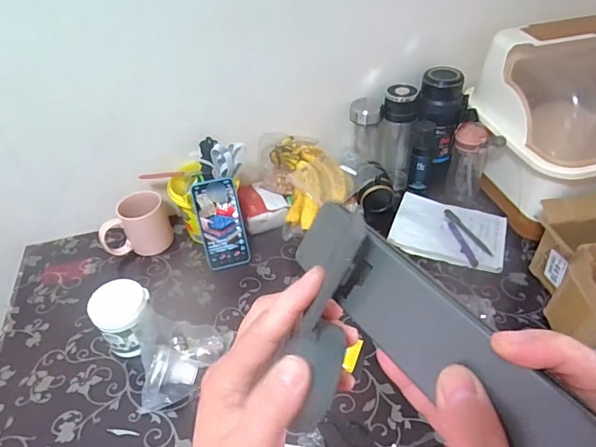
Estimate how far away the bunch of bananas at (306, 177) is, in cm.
87.8
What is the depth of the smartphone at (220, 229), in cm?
83.9
